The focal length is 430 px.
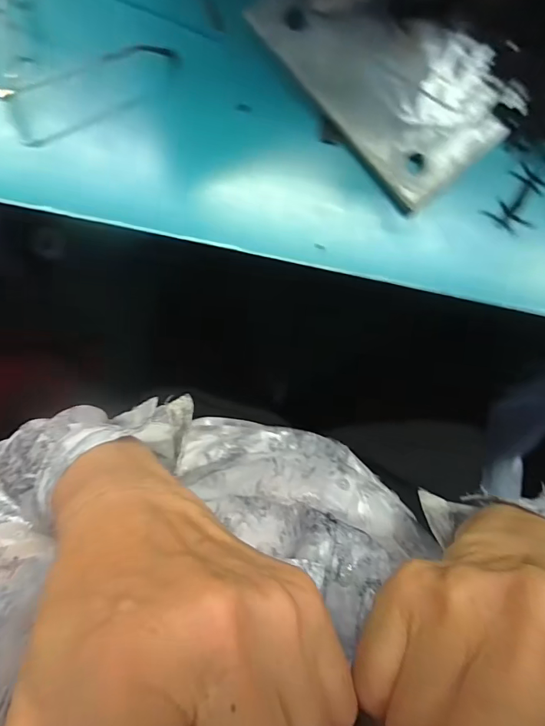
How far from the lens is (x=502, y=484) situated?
0.603m

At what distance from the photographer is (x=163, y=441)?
31.2 cm

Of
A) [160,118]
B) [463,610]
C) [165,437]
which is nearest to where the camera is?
[463,610]

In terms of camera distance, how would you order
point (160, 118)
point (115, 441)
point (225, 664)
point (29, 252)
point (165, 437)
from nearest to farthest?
1. point (225, 664)
2. point (115, 441)
3. point (165, 437)
4. point (160, 118)
5. point (29, 252)

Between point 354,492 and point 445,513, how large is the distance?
7.3 cm

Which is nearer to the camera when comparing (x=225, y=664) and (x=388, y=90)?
(x=225, y=664)

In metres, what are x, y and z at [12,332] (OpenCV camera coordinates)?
(-0.493, -0.057, 0.804)

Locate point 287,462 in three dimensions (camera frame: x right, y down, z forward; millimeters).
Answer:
(12, 82, 348)

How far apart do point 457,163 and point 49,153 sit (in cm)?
32.0

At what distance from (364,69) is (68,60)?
223 millimetres

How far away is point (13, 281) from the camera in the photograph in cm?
79.7

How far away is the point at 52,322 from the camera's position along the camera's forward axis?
0.843m

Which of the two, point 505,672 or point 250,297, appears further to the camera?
point 250,297

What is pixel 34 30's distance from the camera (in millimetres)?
318

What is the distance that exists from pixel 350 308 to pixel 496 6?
19.14 inches

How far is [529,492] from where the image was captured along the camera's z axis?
653 mm

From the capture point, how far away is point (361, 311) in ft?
2.558

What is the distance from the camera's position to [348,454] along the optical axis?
0.445 metres

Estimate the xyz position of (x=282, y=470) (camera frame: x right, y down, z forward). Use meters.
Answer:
(0.008, 0.087, 0.342)

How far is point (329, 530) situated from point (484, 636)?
0.171 m

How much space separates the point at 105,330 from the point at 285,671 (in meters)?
0.880

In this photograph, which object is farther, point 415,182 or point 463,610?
point 415,182

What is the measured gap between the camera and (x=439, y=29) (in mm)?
356
